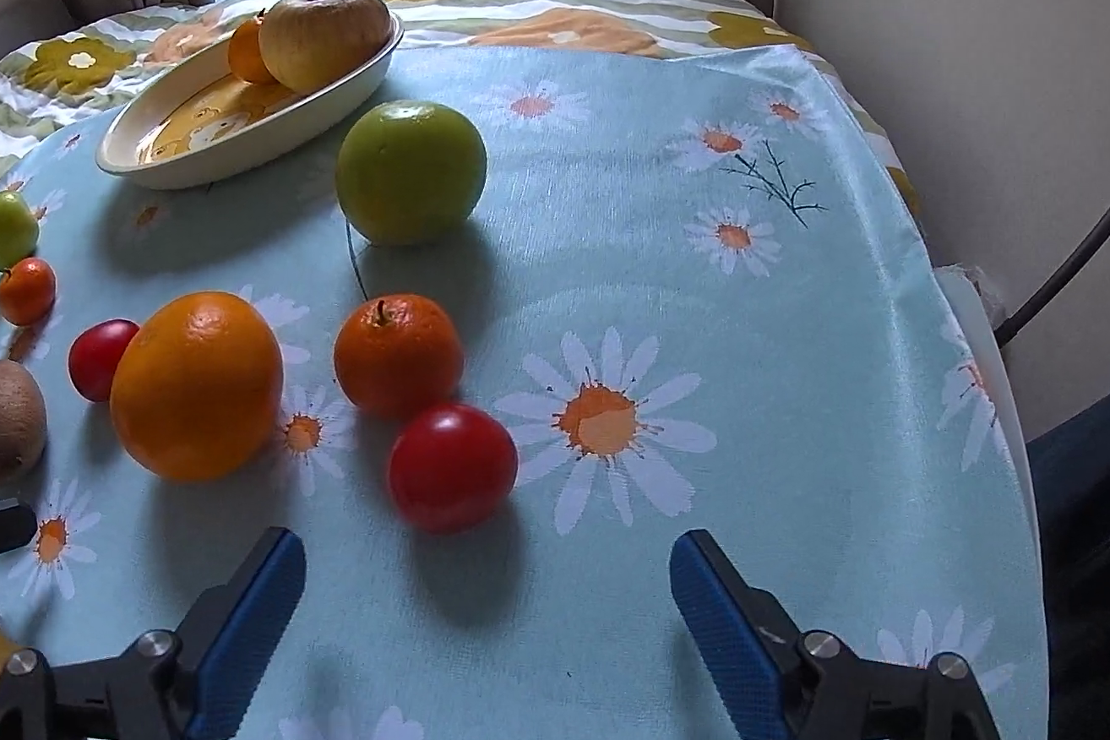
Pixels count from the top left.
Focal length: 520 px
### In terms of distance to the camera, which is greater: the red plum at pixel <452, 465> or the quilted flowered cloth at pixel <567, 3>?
It would be the quilted flowered cloth.

